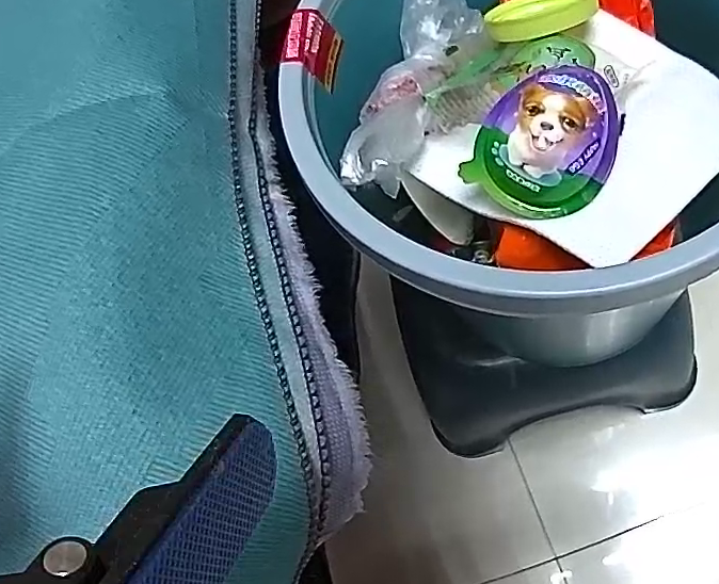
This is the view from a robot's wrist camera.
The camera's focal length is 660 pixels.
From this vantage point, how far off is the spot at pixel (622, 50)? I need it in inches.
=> The depth is 11 inches.
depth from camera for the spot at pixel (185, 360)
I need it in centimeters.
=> The depth is 20 centimeters.
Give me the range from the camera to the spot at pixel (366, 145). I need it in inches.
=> Maybe 10 inches.
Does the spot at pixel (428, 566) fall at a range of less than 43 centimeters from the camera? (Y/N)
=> N
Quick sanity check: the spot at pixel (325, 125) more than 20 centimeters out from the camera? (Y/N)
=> Y
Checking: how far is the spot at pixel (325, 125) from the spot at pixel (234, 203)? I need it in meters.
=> I'd say 0.07 meters.
